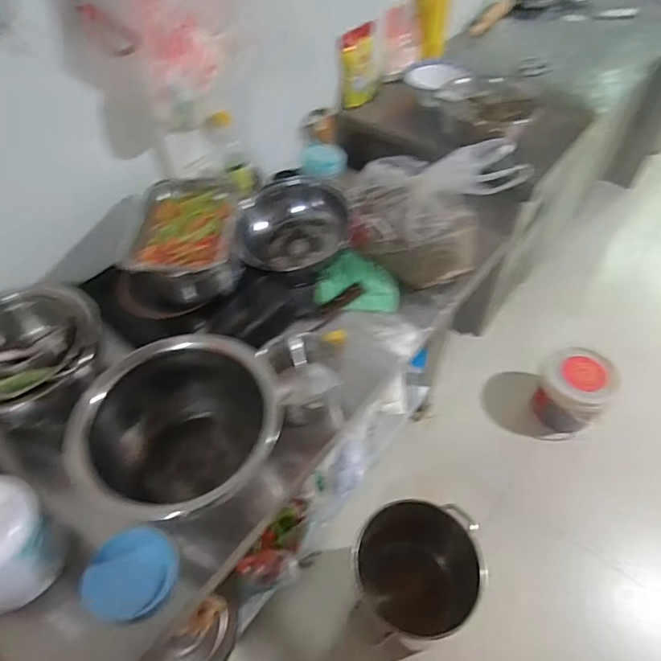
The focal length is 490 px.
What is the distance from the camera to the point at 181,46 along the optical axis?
2.762 ft

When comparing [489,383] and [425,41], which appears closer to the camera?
[425,41]

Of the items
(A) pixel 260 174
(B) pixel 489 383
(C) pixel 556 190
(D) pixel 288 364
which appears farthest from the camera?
(B) pixel 489 383

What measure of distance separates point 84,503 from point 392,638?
972mm

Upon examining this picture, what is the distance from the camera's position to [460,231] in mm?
1038

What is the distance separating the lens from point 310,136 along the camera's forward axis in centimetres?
132.7

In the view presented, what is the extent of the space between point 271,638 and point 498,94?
1488 millimetres

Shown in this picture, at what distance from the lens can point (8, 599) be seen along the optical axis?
644 mm

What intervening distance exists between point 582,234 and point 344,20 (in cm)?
120.2

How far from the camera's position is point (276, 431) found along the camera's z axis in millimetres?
694

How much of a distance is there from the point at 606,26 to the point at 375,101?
1068 millimetres

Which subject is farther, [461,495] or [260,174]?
[461,495]

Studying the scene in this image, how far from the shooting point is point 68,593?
715 mm

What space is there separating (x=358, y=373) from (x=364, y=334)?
85mm

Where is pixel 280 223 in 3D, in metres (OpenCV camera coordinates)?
(-0.115, -0.247, 1.132)

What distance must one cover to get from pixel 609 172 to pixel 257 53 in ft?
6.391

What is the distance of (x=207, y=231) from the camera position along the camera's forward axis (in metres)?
0.904

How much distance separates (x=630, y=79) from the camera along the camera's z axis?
180.2cm

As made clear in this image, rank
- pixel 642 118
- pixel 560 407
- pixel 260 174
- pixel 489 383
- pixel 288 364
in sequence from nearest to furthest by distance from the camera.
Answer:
pixel 288 364
pixel 260 174
pixel 560 407
pixel 489 383
pixel 642 118

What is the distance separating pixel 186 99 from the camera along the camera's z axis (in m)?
0.880

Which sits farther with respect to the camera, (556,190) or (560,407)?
(560,407)

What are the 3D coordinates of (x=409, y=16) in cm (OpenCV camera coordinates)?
(22.8, -90.2, 141.6)

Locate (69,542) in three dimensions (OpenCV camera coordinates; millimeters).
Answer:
(-375, 304, 708)
